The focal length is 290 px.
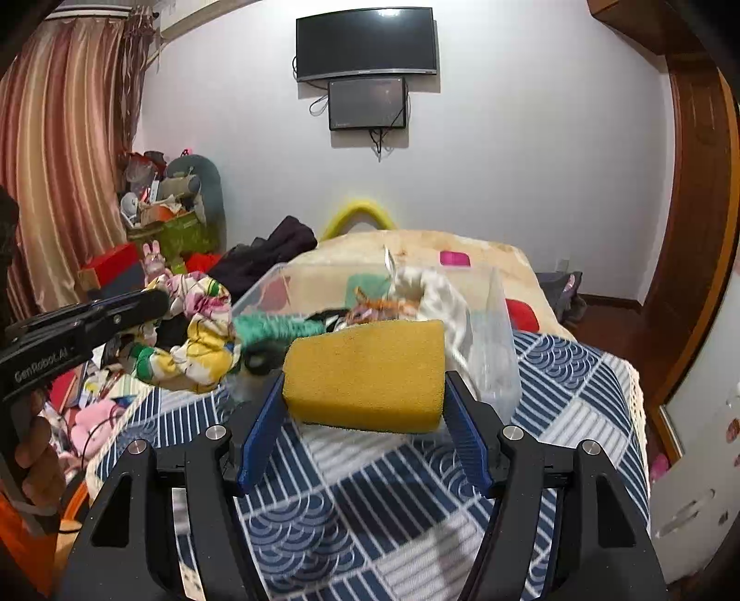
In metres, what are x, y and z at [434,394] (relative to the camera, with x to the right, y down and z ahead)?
(0.026, 0.032, 0.099)

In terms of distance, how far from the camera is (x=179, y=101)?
4.155 feet

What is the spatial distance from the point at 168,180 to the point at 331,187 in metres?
1.095

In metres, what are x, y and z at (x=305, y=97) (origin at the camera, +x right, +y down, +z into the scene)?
(-0.308, -1.148, 1.235)

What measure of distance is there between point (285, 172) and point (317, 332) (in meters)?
1.532

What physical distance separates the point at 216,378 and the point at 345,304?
214mm

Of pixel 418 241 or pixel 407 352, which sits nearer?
pixel 407 352

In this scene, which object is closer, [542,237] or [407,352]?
[407,352]

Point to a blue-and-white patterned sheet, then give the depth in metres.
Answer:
(398, 499), 0.170 metres

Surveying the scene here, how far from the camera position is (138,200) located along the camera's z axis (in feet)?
4.511

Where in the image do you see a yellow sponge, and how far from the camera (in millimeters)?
(366, 375), 107 millimeters

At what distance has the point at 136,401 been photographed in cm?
26.2

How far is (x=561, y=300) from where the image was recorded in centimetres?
128.3

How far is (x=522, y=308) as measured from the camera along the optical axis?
549 mm

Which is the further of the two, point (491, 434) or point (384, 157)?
point (384, 157)

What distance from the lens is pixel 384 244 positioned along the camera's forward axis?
779 mm

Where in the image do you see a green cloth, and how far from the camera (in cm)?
(278, 326), 23.0 cm

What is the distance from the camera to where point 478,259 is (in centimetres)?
75.9

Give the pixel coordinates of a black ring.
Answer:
(259,358)

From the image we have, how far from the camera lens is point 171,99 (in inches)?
49.37

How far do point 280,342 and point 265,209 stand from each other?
1.638m

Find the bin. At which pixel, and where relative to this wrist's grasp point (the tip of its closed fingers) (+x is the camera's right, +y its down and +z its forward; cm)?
[259, 287], offset (-11.5, -5.9, 17.7)
